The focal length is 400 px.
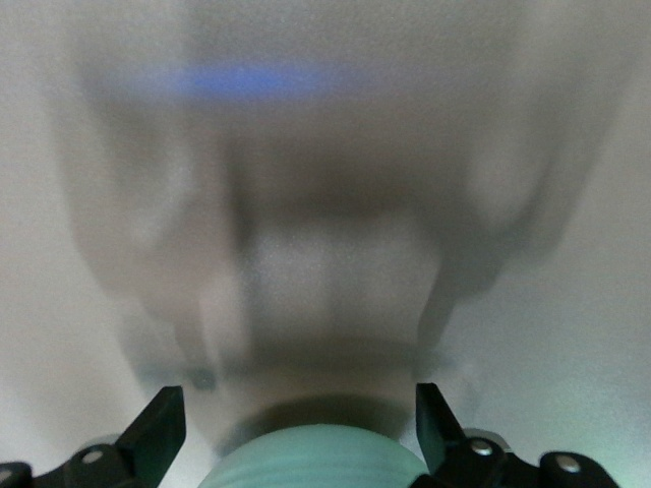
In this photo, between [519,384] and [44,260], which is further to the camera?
[519,384]

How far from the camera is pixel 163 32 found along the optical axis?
0.306 ft

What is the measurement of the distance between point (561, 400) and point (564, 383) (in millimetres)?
12

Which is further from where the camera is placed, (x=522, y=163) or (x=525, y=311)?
(x=525, y=311)

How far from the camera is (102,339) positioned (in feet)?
0.491

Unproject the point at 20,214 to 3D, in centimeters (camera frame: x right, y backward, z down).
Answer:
(-9.4, -11.9, -1.0)

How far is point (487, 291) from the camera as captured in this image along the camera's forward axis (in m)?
0.143

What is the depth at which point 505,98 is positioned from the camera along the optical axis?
10.5 centimetres

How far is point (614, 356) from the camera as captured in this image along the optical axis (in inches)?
6.46

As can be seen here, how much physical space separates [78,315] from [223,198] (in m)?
0.075

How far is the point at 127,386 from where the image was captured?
0.543ft

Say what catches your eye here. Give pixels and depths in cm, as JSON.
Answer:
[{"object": "green bowl", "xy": [320, 460], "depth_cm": 13.9}]

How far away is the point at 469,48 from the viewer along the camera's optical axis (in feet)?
0.320

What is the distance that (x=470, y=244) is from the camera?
0.430 ft

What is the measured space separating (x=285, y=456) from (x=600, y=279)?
0.131 metres

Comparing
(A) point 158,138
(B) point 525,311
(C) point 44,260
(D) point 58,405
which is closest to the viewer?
(A) point 158,138

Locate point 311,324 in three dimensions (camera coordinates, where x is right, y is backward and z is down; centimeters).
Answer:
(-0.6, -14.9, 3.0)
